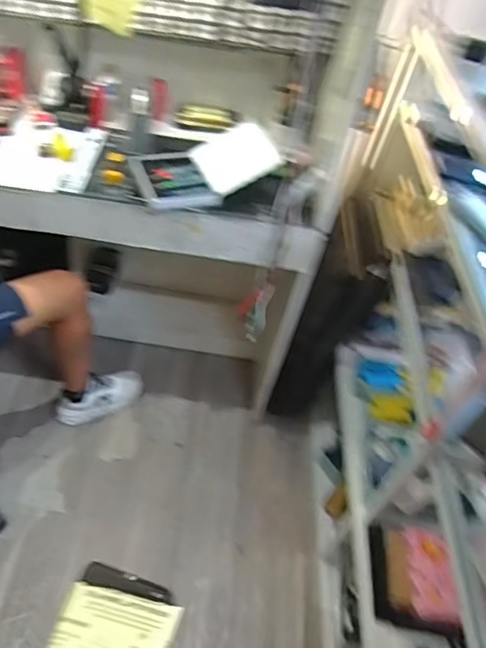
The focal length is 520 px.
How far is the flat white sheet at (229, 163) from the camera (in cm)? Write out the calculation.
Edges: (202, 176), (271, 138)
True size ~ 17.8 cm
Apparent size = sqrt((271 - 202)**2 + (176 - 138)**2) = 79 px
Distance = focal length * true size / apparent size = 520 * 17.8 / 79 = 117.2 cm
